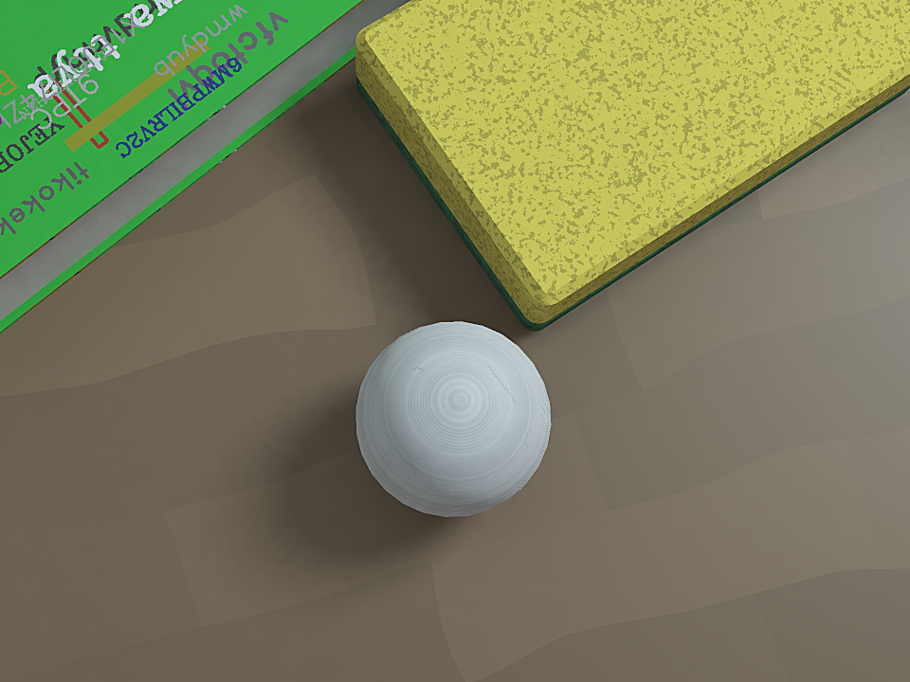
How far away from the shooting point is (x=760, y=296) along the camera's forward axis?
12.03 inches

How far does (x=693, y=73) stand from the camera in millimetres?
290

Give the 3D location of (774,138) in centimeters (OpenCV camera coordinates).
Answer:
(6.9, -4.3, 28.7)

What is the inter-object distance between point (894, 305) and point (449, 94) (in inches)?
4.46

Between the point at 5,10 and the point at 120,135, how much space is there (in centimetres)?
3.8

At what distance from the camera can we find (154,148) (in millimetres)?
277

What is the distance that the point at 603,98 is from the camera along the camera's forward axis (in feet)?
0.942

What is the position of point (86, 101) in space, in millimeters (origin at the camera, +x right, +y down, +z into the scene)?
(-77, -50, 279)

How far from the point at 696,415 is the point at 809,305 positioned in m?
0.037

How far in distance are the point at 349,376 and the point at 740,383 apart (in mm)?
87

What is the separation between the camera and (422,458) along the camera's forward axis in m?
0.256

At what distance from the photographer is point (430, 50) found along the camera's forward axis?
0.941 feet

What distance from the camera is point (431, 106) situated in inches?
11.18

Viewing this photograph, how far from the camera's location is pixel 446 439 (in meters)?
0.254

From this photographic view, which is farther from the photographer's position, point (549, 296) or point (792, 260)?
point (792, 260)

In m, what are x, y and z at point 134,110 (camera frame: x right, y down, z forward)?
(-0.067, -0.048, 0.279)

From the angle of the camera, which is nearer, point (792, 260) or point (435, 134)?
point (435, 134)

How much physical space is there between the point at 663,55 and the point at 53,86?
12.9 centimetres

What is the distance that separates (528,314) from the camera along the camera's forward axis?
0.948 feet

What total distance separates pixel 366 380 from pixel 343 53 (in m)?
0.086
